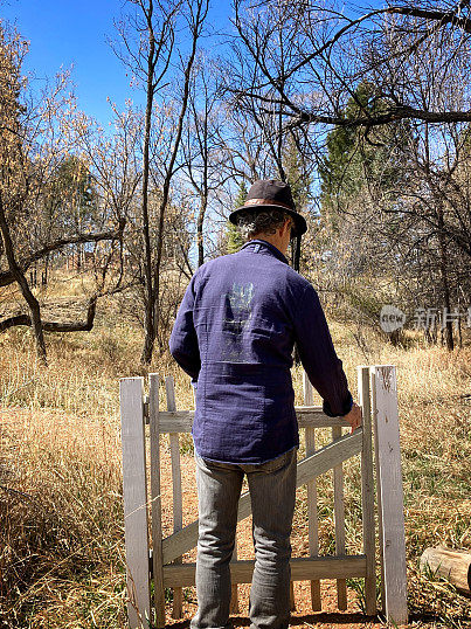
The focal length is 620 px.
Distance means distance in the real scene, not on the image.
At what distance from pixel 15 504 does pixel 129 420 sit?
1288 mm

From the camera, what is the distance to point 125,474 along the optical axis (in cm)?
324

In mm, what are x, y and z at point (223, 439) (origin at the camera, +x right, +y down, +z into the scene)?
(-47, 509, 2532)

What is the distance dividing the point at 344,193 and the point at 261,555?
21.5 meters

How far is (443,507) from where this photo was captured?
4.63 meters

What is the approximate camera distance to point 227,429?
253 centimetres

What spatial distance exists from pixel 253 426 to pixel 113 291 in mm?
12701

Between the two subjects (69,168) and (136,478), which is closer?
(136,478)

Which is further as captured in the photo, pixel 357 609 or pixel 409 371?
pixel 409 371

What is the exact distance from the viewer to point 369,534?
3.31m

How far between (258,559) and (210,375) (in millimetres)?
800

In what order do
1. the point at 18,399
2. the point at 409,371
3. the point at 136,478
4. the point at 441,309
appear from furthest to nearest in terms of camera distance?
the point at 441,309, the point at 409,371, the point at 18,399, the point at 136,478

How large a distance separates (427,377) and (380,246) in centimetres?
443

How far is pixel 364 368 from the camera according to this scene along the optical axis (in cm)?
332

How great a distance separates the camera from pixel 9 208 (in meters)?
13.9

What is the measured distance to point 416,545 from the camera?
419 centimetres

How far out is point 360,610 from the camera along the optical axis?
3.49m

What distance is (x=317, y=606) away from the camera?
11.2 feet

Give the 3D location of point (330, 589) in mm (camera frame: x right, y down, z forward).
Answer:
(586, 1703, 3829)

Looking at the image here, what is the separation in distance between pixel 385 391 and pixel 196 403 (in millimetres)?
1125

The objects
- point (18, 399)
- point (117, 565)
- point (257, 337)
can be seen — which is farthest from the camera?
point (18, 399)

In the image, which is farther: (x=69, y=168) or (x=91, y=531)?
(x=69, y=168)

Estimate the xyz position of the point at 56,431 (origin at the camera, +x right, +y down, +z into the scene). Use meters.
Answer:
(-1.53, 1.01, 5.29)
